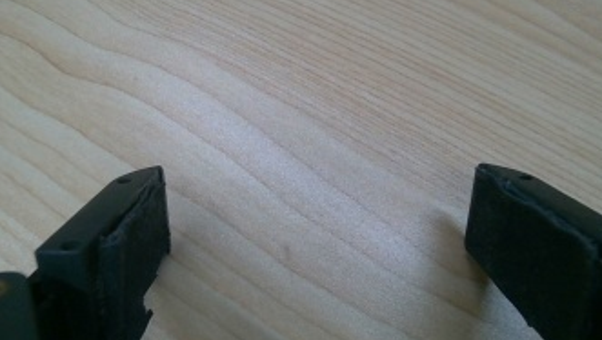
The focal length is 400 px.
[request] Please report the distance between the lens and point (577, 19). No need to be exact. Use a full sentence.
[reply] From the viewpoint of this photo, point (577, 19) is 0.15 metres away.
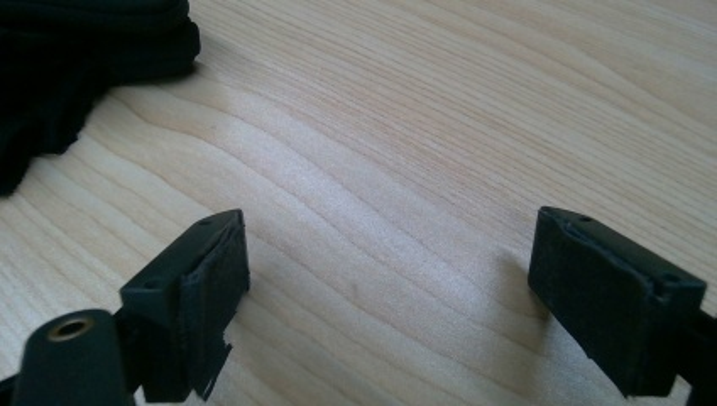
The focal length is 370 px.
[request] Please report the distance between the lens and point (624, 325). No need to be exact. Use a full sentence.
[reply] From the viewpoint of this photo, point (624, 325) is 0.06 metres away.
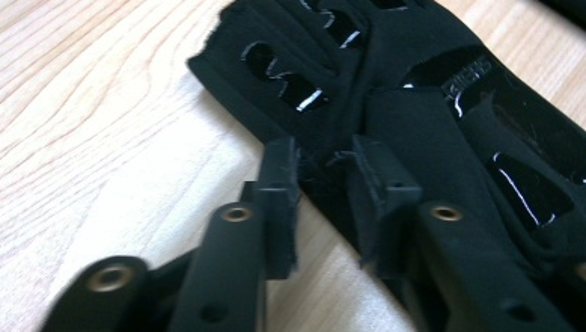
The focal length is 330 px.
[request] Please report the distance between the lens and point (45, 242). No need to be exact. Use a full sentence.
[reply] From the viewpoint of this photo, point (45, 242) is 0.10 metres away.
